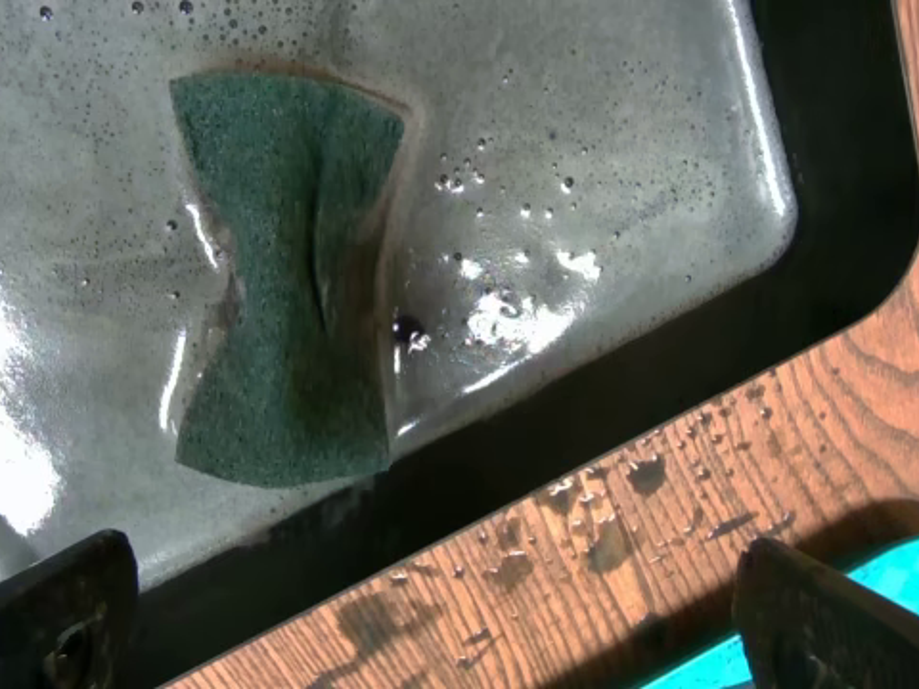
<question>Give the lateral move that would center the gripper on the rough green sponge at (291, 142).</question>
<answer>1.1 inches left or so.</answer>
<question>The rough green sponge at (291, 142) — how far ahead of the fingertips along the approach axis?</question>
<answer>It's 2.3 inches.</answer>
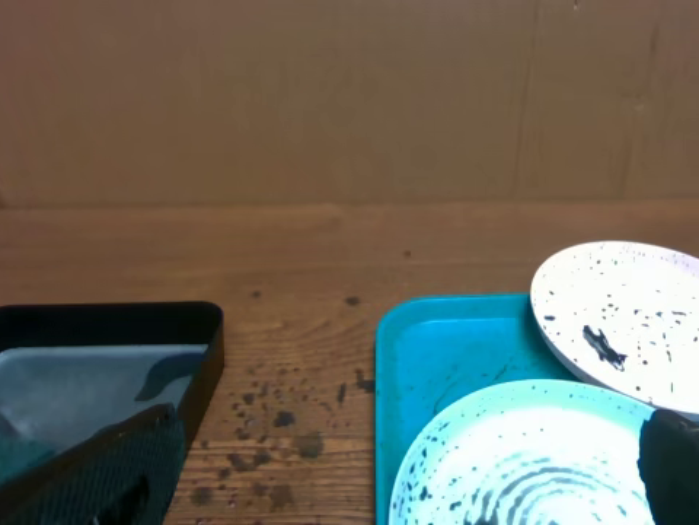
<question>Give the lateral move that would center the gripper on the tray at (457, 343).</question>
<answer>1.4 inches right or so.</answer>
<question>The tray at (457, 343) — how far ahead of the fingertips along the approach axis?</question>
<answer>It's 9.1 inches.</answer>
